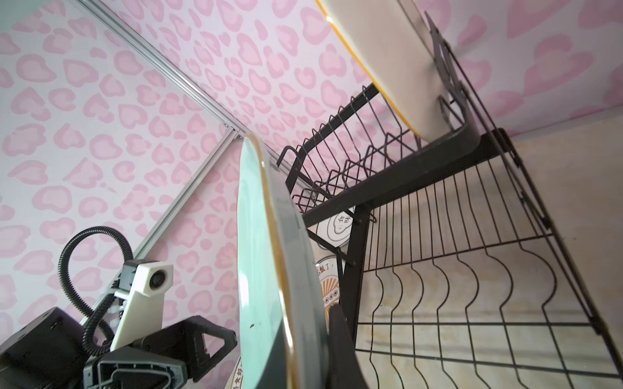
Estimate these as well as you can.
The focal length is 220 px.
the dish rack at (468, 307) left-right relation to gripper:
right
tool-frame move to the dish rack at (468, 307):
right: 0.205 m; down: 0.156 m; forward: 0.124 m
